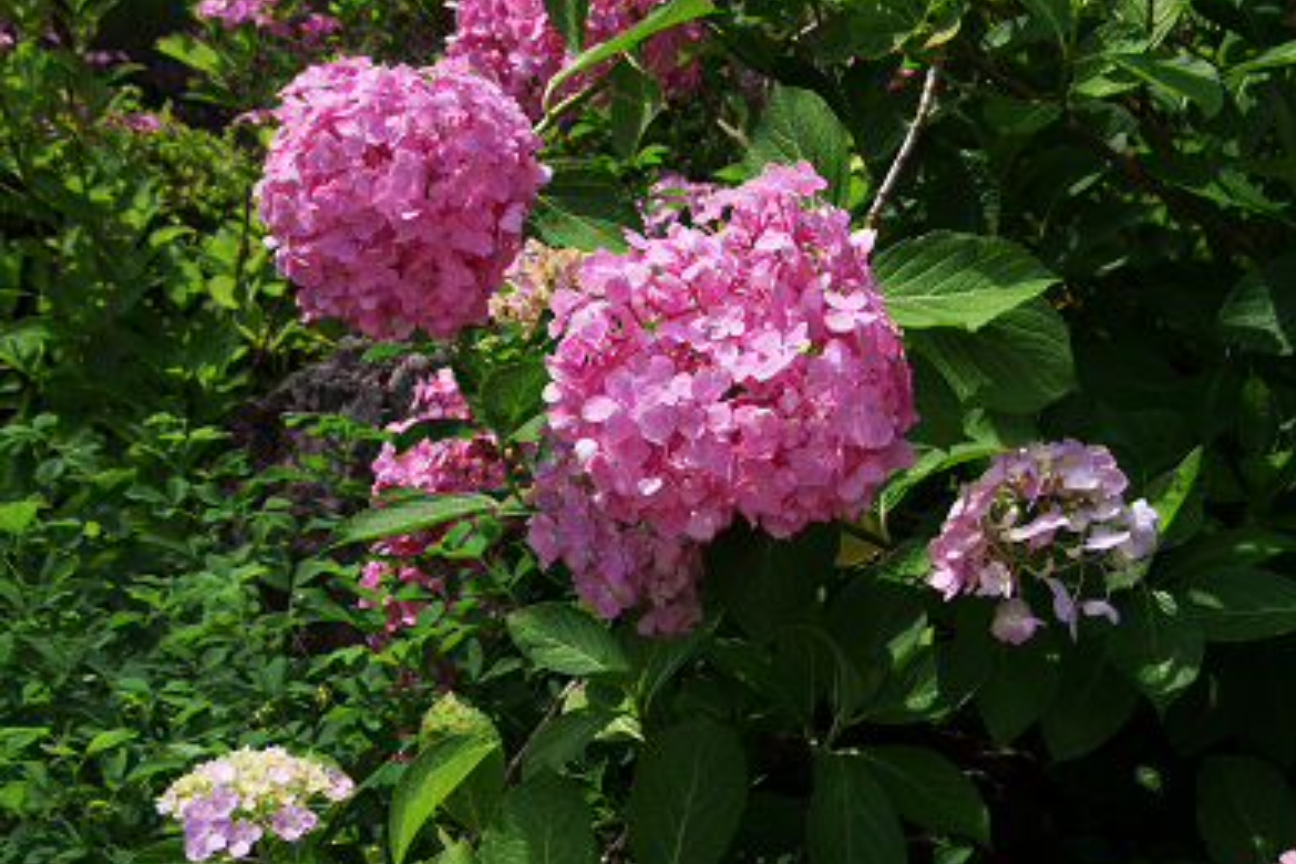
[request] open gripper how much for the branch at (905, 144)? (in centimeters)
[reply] 0.6 centimetres
